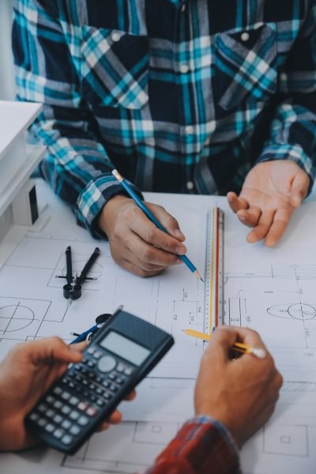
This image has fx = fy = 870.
farther from camera: the yellow pencil at (235,346) or the blue pen at (152,218)?
Answer: the blue pen
The spot at pixel (153,45) vs the scale ruler at (213,272): is the first one farther from the camera?
Answer: yes
In this image, which is closer: the spot at pixel (232,293) or the spot at pixel (180,57)?
Answer: the spot at pixel (232,293)
Distance, the blue pen at (152,218) to the scale ruler at (213,272), in feet?
Answer: 0.4 feet
The spot at pixel (275,235) — depth, in feet?
Answer: 4.2 feet
